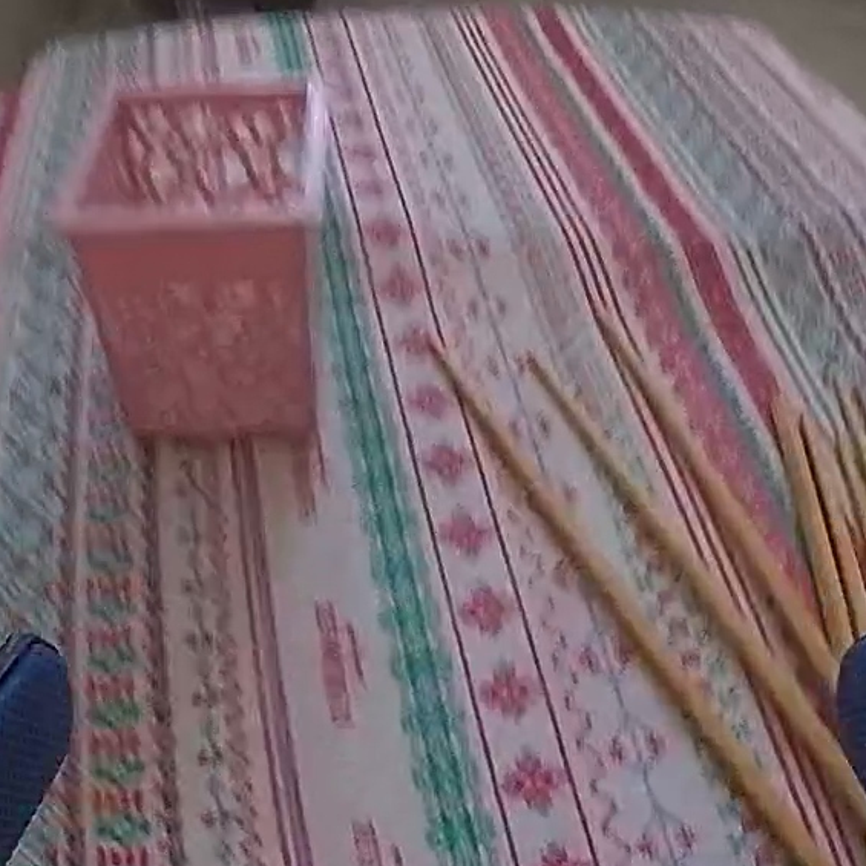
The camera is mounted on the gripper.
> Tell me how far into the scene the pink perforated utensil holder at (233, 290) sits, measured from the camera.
Approximately 270 mm.
